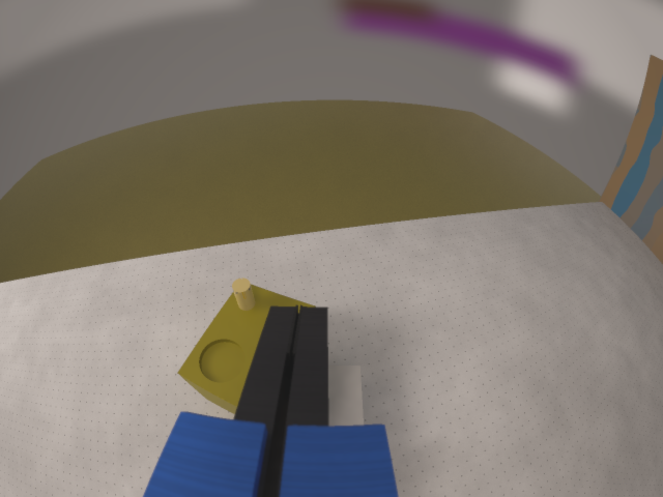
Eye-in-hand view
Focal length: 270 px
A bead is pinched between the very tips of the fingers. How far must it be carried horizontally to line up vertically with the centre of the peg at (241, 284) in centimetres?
7
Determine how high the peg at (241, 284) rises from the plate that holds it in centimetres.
2
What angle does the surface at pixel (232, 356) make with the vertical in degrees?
90
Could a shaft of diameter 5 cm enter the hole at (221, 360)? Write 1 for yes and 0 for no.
0
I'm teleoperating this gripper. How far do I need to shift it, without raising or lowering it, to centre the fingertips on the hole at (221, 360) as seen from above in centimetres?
6
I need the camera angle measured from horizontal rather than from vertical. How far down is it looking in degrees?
43
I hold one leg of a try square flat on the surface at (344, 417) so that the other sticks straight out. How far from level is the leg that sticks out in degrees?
90
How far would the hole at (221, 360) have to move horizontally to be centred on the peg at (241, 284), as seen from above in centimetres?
5
